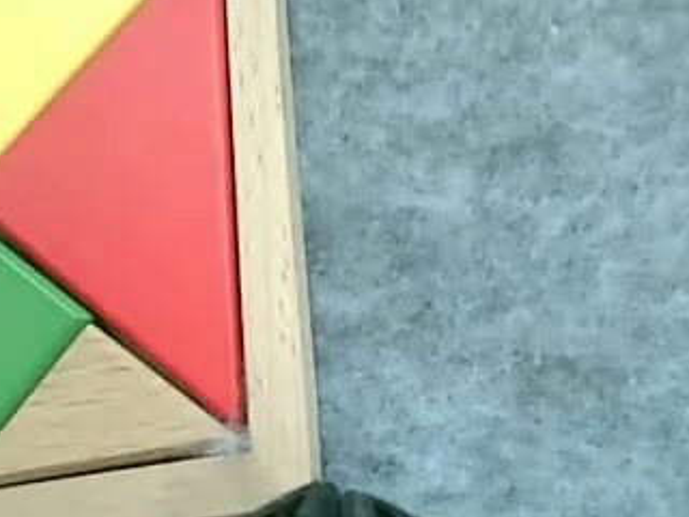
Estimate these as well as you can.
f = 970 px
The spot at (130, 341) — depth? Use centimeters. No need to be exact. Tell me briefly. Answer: Roughly 16 cm.
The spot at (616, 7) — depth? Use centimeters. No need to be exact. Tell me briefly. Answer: Roughly 17 cm.
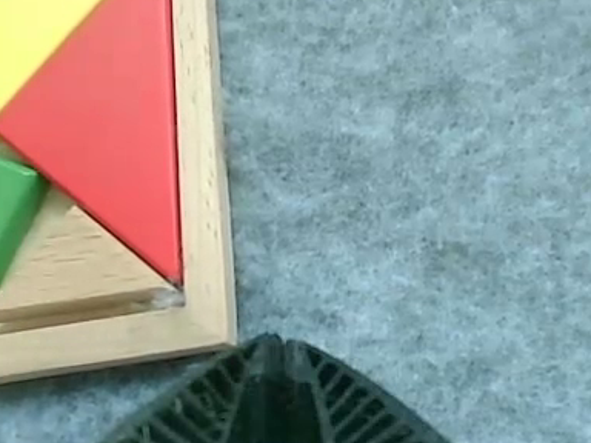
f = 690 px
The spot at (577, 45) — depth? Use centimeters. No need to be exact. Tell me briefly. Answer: Roughly 16 cm.
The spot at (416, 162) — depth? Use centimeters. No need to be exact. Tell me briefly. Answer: Roughly 16 cm.
